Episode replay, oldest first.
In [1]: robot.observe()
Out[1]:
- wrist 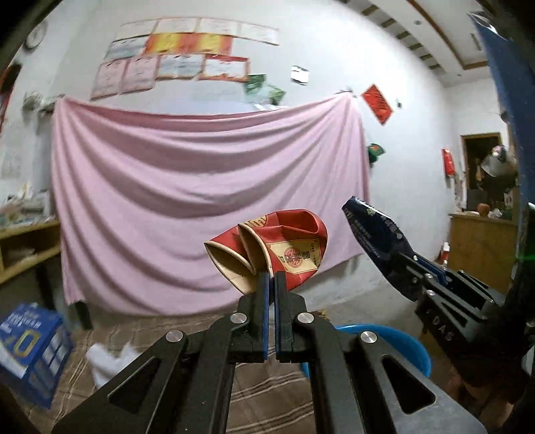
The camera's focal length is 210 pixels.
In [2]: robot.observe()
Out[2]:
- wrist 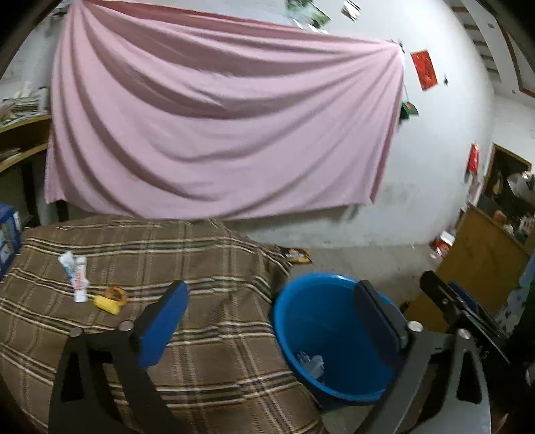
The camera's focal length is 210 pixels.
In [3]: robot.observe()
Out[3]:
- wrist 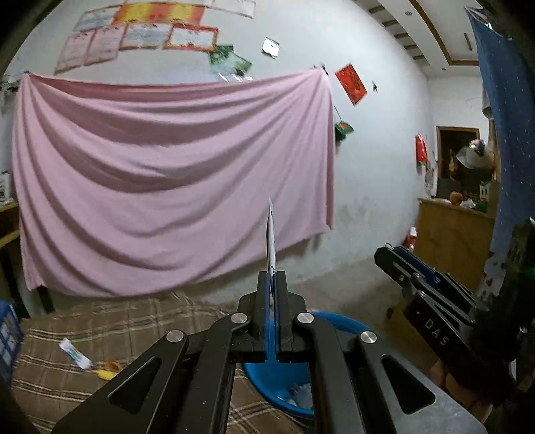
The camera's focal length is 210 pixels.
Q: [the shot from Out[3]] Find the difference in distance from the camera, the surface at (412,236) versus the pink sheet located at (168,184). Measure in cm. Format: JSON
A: {"estimate_cm": 136.9}
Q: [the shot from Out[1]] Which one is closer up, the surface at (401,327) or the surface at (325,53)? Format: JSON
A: {"estimate": "surface at (401,327)"}
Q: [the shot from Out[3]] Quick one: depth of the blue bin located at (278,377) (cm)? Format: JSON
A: {"estimate_cm": 41.2}
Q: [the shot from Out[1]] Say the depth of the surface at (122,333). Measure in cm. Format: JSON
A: {"estimate_cm": 28.3}
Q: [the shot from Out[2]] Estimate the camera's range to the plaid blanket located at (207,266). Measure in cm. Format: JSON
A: {"estimate_cm": 24.7}
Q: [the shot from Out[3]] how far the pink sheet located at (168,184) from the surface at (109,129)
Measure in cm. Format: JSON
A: {"estimate_cm": 37.7}
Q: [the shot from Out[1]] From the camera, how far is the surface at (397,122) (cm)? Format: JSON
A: {"estimate_cm": 145.1}
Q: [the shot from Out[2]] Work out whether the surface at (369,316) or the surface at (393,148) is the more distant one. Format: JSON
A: {"estimate": "surface at (393,148)"}
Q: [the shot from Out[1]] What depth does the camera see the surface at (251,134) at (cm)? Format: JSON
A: {"estimate_cm": 94.3}
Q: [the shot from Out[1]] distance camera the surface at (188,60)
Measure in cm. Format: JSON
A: {"estimate_cm": 80.8}
